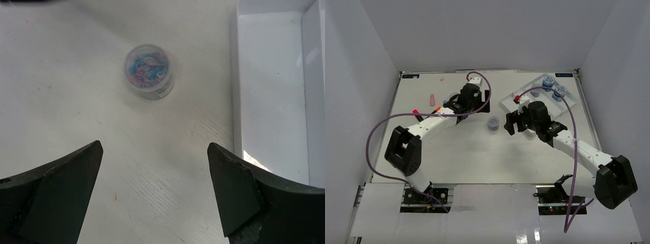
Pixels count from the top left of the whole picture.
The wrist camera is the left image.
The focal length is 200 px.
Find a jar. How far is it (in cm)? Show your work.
Position in the image: (148, 70)
Edges: (138, 45), (158, 98)
Apparent size = √((158 − 138)² + (98 − 45)²) = 57 px
Real size ≈ 7.5 cm
Depth = focal length × real size / apparent size = 200 × 7.5 / 57 = 26.3 cm
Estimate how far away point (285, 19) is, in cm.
27.3
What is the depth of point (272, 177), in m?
0.09
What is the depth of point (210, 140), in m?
0.27
